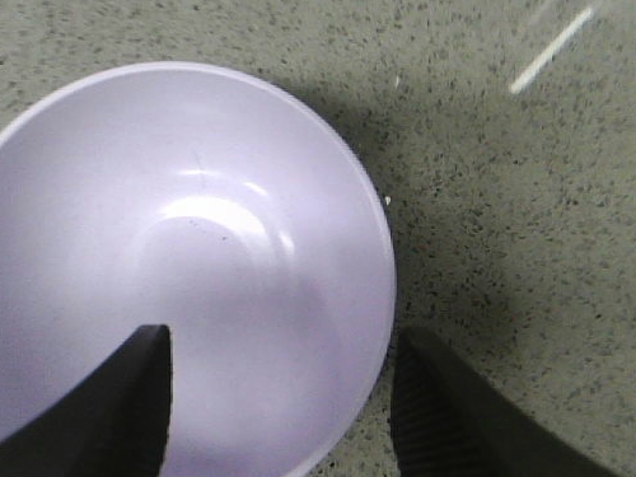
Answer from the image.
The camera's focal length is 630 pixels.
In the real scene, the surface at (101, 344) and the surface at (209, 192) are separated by 6.6 cm, point to point.
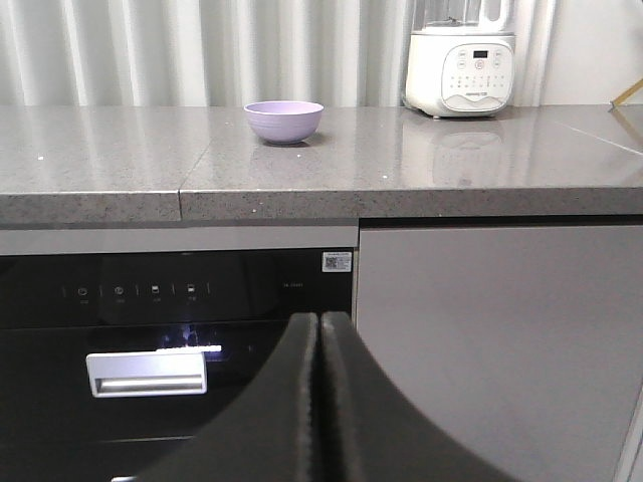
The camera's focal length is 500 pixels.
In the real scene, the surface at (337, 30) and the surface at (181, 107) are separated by 40.4 cm, point to point.
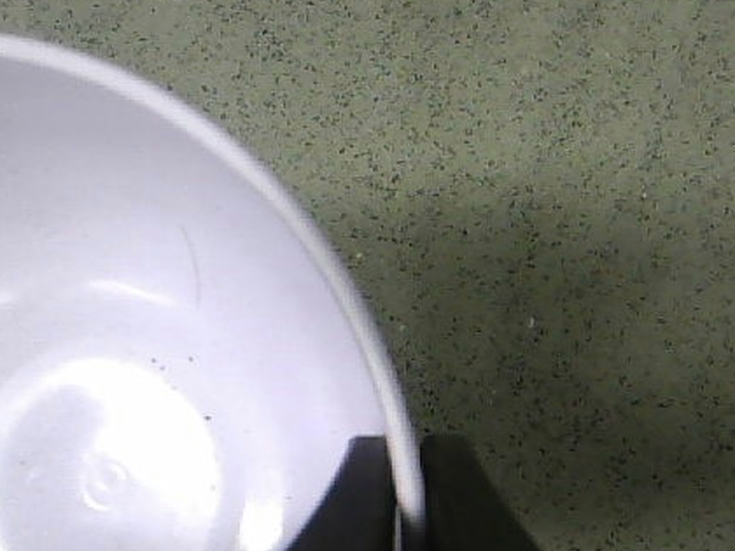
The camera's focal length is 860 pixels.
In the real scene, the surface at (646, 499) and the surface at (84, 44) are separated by 32.0 cm, point to point.
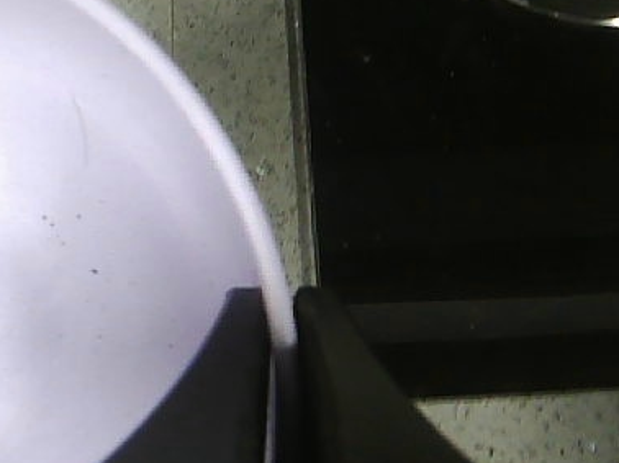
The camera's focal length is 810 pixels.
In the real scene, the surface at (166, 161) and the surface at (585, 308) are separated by 23.4 cm, point to point.
